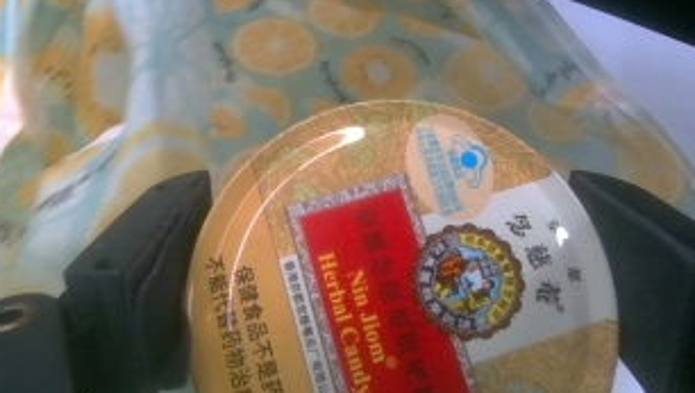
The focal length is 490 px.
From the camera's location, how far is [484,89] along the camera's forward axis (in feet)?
0.928

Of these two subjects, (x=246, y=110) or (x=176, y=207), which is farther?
(x=246, y=110)

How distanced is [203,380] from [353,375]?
2.1cm

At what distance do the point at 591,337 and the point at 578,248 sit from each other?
0.50 inches

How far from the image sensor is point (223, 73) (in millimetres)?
271

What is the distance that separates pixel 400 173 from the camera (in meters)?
0.073

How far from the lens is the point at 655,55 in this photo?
33.7 cm

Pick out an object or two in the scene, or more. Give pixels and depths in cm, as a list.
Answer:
- candy tin (403,285): 7.0 cm

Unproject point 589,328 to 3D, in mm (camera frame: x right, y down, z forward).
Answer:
(35, 19, 72)

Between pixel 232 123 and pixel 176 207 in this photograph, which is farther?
pixel 232 123

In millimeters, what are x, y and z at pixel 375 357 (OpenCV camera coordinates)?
(4, 22, 69)

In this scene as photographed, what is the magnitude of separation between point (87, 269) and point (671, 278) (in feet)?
0.258

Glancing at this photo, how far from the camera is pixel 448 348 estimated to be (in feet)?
0.229

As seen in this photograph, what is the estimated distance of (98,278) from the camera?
61 millimetres

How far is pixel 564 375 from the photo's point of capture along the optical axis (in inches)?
2.79

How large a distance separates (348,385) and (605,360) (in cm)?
3.7

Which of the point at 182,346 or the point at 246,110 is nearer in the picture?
the point at 182,346

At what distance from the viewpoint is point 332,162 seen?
0.239 ft
